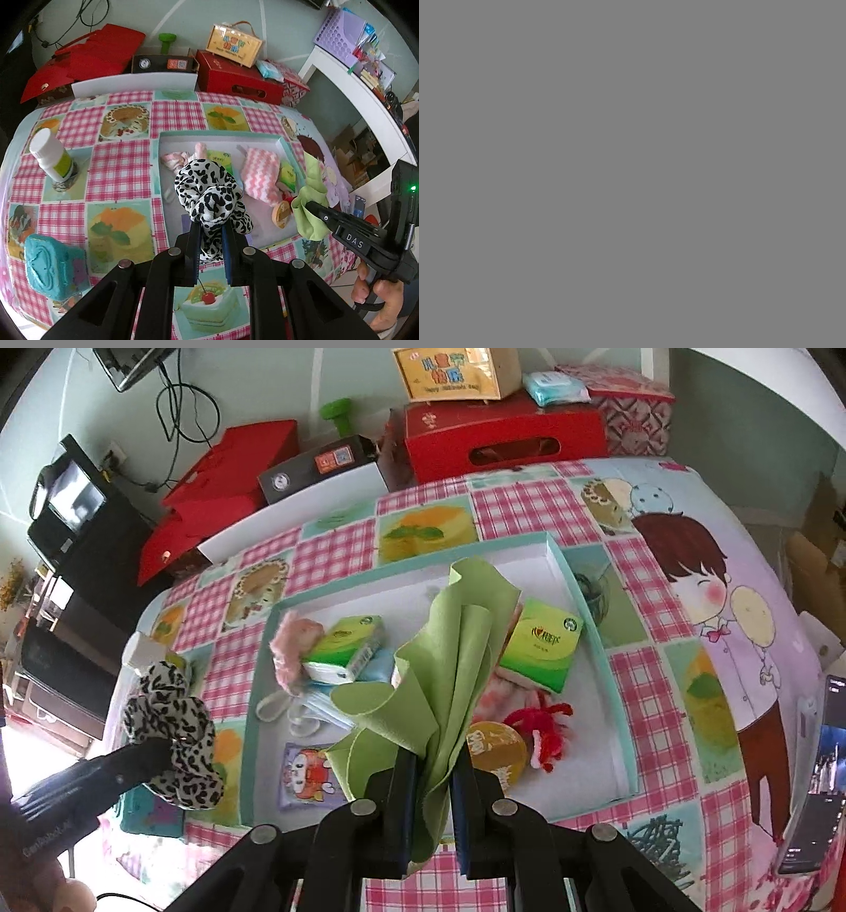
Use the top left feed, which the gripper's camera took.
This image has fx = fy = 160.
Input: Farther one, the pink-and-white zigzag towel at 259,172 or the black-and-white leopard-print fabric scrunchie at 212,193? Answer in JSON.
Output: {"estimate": "pink-and-white zigzag towel"}
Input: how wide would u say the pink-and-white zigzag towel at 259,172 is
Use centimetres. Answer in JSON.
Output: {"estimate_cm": 6.7}
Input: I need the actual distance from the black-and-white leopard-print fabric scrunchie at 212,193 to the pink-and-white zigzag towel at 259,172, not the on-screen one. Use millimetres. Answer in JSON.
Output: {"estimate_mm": 188}
